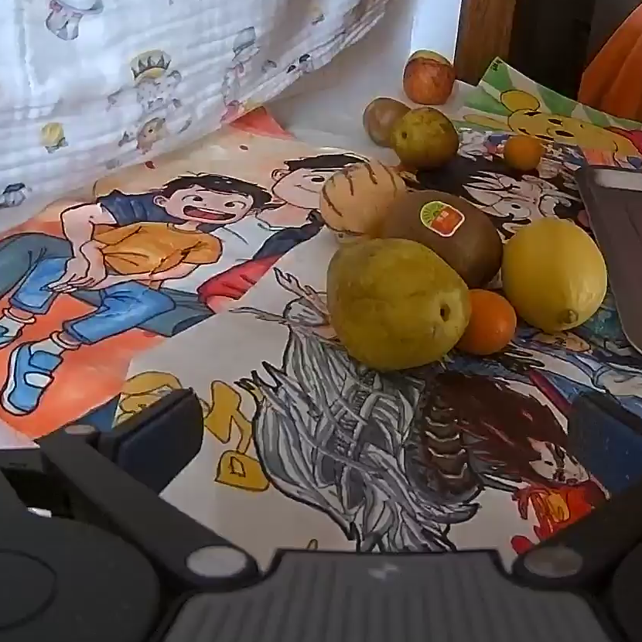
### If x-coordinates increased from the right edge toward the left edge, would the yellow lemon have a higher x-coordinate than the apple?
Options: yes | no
no

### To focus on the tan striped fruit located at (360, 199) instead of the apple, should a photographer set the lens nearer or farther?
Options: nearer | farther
nearer

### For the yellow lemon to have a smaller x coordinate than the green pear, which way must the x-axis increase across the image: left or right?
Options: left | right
left

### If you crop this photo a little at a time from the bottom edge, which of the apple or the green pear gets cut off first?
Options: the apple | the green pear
the green pear

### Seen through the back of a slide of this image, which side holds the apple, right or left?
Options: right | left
left

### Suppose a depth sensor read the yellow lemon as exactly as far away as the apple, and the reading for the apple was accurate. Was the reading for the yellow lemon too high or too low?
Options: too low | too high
too high

